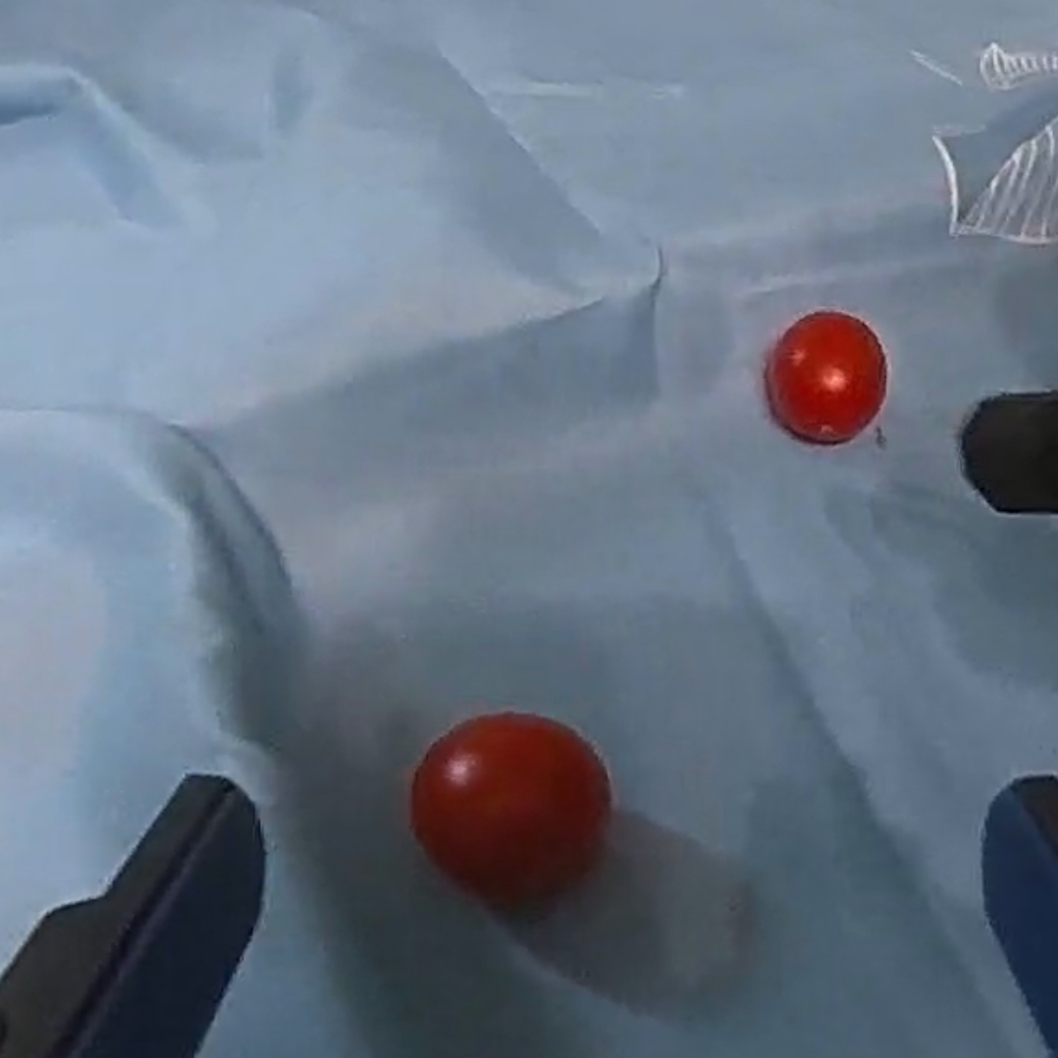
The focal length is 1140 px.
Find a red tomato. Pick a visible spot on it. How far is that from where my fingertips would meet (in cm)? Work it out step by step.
Where the fingertips would meet: at (639, 791), depth ~ 13.1 cm
Red tomato: at (508, 793), depth ~ 16.8 cm
Ahead = object depth - fingertip depth = 16.8 - 13.1 = 3.7 cm
Right of the fingertips ~ -2.0 cm
Down from the fingertips ~ 1.1 cm
Straight-line distance = sqrt(ahead**2 + right**2 + down**2) = sqrt(3.7**2 + (-2.0)**2 + 1.1**2) = 4.3 cm
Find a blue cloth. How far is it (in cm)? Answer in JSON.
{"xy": [200, 285], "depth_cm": 24.6}
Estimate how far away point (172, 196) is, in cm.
28.3
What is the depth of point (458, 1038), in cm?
16.2
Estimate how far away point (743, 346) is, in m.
0.25
